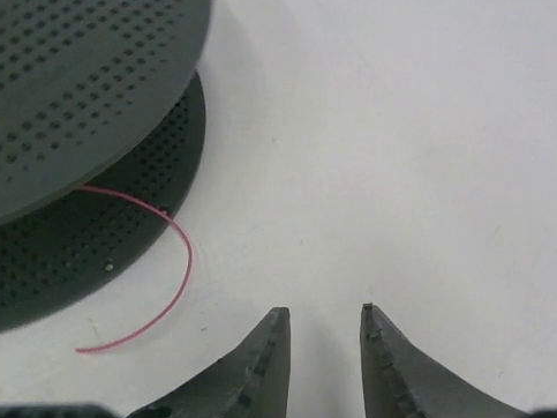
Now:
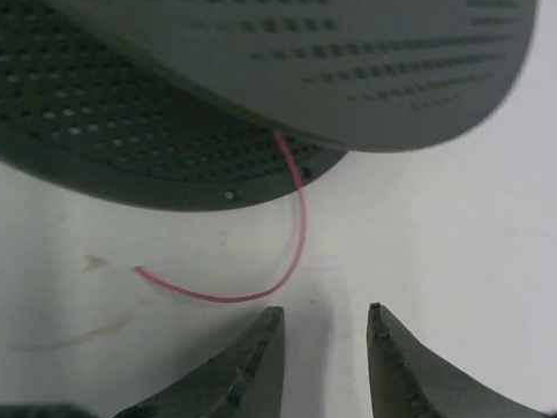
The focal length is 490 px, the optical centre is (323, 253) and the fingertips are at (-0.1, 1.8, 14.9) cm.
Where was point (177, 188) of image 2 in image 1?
[60, 289]
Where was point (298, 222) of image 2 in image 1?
[187, 250]
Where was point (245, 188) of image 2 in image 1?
[118, 255]
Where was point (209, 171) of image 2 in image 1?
[81, 262]
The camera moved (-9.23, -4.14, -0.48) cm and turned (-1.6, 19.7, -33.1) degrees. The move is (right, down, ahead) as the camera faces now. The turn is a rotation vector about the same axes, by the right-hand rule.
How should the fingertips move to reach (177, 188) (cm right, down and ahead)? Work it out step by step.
Match in image 1: (60, 289)
Lens distortion: small
With the camera's turn undone = (60, 289) rotated by (1.6, -19.7, 33.1) degrees = (-172, 32)
Parallax in x = -172 - 177 = -349 px
Pixels from centre = -172 - 323 = -495 px
Depth = (focal length * move right - pixels from centre * move ahead) / parallax = (490 * (-9.23) - (-495) * (-0.48)) / (-349) = (-4522.7 - 237.6) / (-349) = -4760.3 / (-349) = 13.6 cm
Right of the camera = (x - centre x) * depth / focal length = (177 - 323) * 13.6 / 490 = -4.1 cm
Down from the camera = (y - centre y) * depth / focal length = (188 - 253) * 13.6 / 490 = -1.8 cm
Offset = (right, down, depth) - fingertips = (-4.1, -1.8, 13.6) - (-0.1, 1.8, 14.9) = (-4.0, -3.6, -1.3) cm
Between the fingers? no
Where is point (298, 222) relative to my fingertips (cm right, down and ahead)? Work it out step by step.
Match in image 1: (187, 250)
Lens distortion: small
With the camera's turn undone = (187, 250) rotated by (1.6, -19.7, 33.1) degrees = (22, 96)
Parallax in x = 22 - 298 = -276 px
Pixels from centre = 22 - 323 = -301 px
Depth = (focal length * move right - pixels from centre * move ahead) / parallax = (490 * (-9.23) - (-301) * (-0.48)) / (-276) = (-4522.7 - 144.48) / (-276) = -4667.18 / (-276) = 16.9 cm
Right of the camera = (x - centre x) * depth / focal length = (298 - 323) * 16.9 / 490 = -0.9 cm
Down from the camera = (y - centre y) * depth / focal length = (222 - 253) * 16.9 / 490 = -1.1 cm
Offset = (right, down, depth) - fingertips = (-0.9, -1.1, 16.9) - (-0.1, 1.8, 14.9) = (-0.8, -2.9, 2.0) cm
Between the fingers? no
